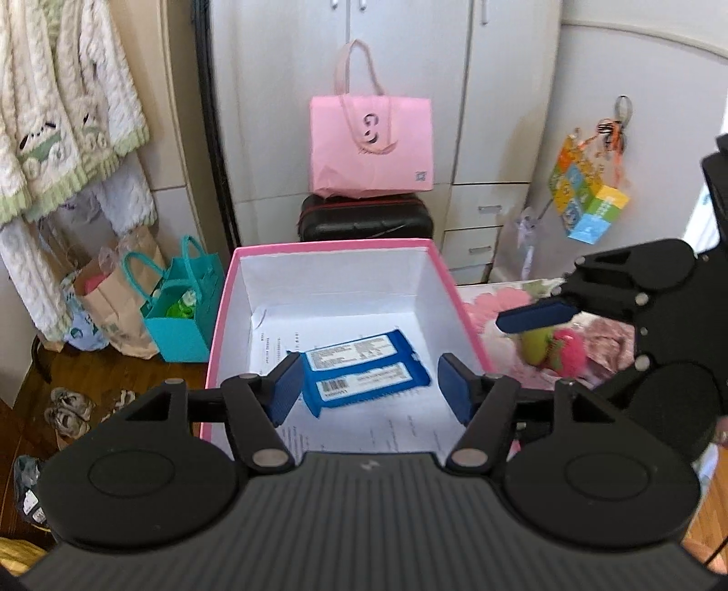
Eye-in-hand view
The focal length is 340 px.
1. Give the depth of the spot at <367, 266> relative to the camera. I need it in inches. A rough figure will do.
14
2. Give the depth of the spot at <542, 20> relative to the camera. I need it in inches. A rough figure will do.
28
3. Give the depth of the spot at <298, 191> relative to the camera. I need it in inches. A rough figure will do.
38
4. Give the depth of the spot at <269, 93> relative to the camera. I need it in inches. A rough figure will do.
30
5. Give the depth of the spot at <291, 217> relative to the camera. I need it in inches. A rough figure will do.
40
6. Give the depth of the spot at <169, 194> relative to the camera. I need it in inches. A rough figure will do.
38
